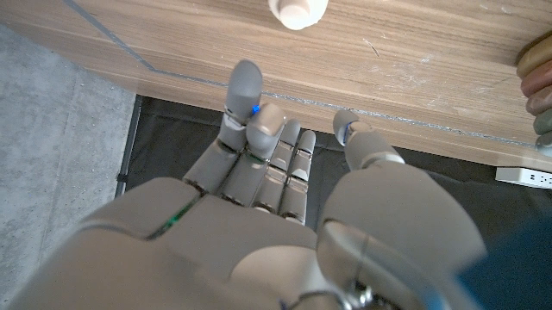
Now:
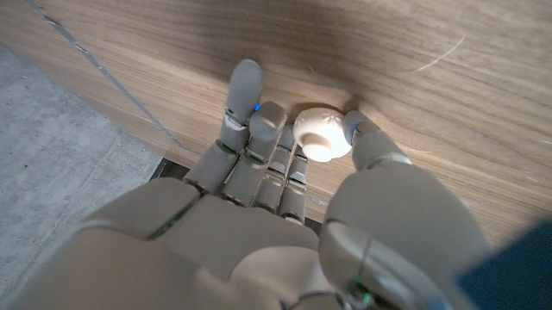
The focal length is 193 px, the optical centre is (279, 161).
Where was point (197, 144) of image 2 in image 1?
[171, 61]
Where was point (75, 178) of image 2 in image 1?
[53, 127]
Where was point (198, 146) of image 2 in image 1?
[173, 64]
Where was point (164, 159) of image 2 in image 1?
[138, 96]
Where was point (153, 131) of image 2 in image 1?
[117, 56]
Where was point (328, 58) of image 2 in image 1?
out of view
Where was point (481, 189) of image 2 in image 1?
[444, 35]
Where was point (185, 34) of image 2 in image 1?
out of view
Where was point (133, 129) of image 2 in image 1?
[91, 61]
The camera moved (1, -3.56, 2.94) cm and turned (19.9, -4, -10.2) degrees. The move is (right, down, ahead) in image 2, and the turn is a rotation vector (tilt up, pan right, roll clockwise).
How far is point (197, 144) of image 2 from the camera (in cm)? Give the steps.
Match in image 1: (171, 61)
Lens distortion: small, but non-square pixels can throw off triangulation
Depth ≈ 35.8 cm
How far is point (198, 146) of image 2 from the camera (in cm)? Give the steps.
Match in image 1: (173, 64)
Lens distortion: small, but non-square pixels can throw off triangulation
Depth ≈ 36.9 cm
